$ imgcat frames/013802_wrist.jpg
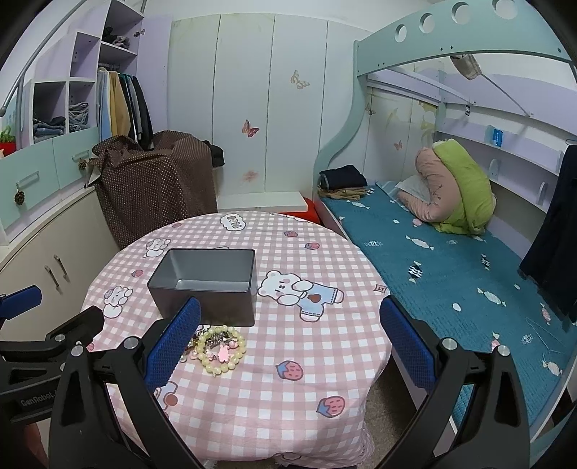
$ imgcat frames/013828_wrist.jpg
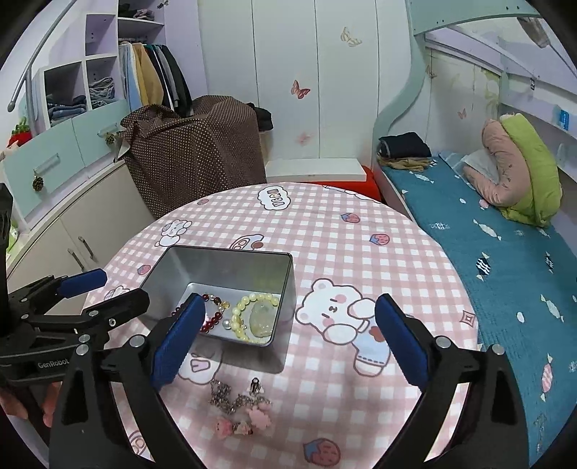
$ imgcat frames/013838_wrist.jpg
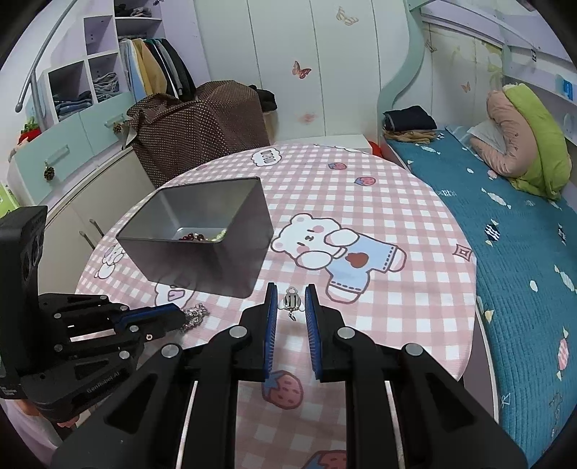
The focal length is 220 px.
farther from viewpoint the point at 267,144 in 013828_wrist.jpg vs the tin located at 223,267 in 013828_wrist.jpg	the point at 267,144 in 013828_wrist.jpg
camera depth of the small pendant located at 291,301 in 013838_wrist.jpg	127 mm
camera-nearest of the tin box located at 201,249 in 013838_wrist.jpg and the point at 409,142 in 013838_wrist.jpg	the tin box located at 201,249 in 013838_wrist.jpg
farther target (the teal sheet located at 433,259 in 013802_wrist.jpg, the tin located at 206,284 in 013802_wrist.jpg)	the teal sheet
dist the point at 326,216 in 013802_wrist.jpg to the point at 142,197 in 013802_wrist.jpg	1090 mm
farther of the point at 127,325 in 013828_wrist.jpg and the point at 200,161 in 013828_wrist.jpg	the point at 200,161 in 013828_wrist.jpg
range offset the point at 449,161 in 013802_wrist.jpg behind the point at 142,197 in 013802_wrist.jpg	268 mm
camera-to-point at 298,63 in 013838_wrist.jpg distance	1122 mm
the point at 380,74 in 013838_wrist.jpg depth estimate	1080 mm
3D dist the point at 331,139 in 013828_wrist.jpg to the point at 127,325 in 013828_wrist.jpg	1502 mm
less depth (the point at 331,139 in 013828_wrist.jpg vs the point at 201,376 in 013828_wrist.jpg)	the point at 201,376 in 013828_wrist.jpg
